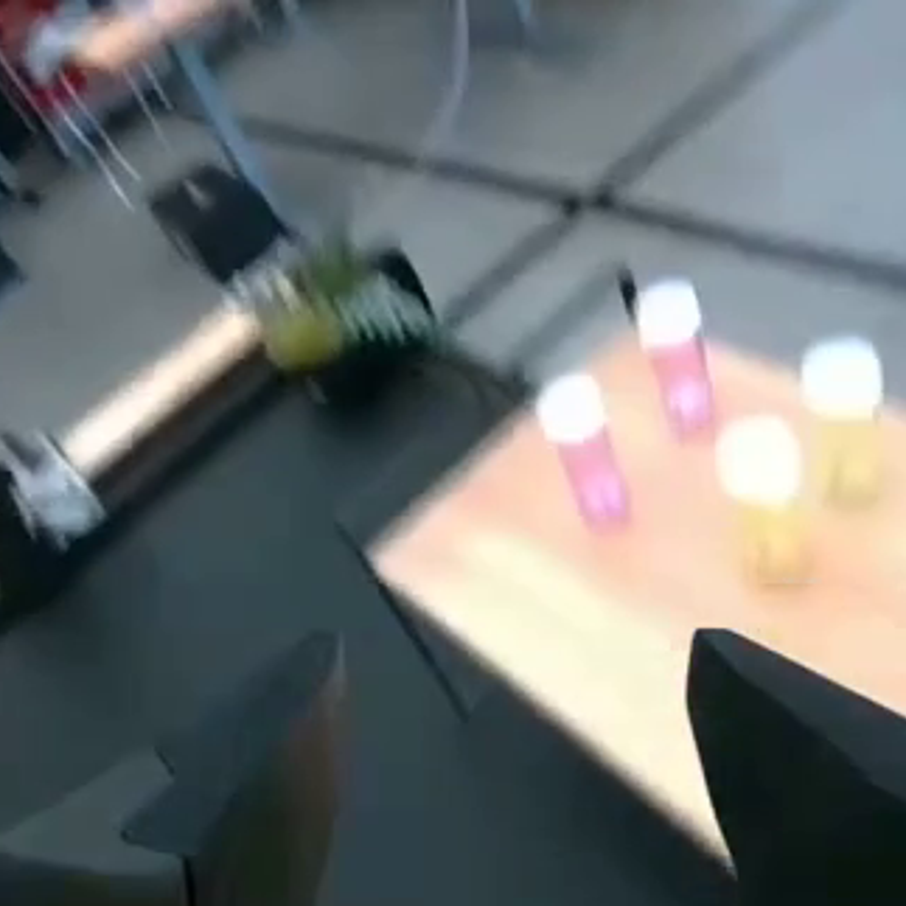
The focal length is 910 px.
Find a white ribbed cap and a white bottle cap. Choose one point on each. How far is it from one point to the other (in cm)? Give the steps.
White ribbed cap: at (668, 312), depth ≈ 38.9 cm
White bottle cap: at (755, 444), depth ≈ 32.7 cm
Difference in the image plane ≈ 6.3 cm
Depth difference = 38.9 - 32.7 = 6.2 cm
Total distance = √(difference in the image plane² + depth difference²) = √(6.3² + 6.2²) = 8.8 cm
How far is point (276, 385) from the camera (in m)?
0.847
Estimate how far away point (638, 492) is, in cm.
41.4
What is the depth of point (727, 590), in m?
0.364
